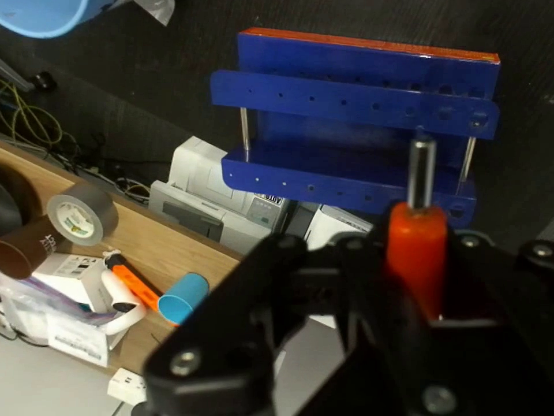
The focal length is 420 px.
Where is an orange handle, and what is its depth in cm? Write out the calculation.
Position in the image: (418, 255)
Endpoints: (386, 258), (445, 263)
Size in pixels = √((445 − 386)² + (263 − 258)²) = 59 px
Physical size ≈ 1.8 cm
Depth = focal length × physical size / size in pixels = 420 × 1.8 / 59 = 12.8 cm
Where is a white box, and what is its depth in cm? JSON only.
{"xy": [74, 272], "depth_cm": 93.9}
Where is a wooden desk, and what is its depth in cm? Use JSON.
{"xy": [158, 248], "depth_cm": 97.8}
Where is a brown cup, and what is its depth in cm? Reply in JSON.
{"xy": [31, 248], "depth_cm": 81.3}
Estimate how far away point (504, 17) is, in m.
0.29
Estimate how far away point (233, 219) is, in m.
1.39
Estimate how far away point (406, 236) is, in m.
0.12
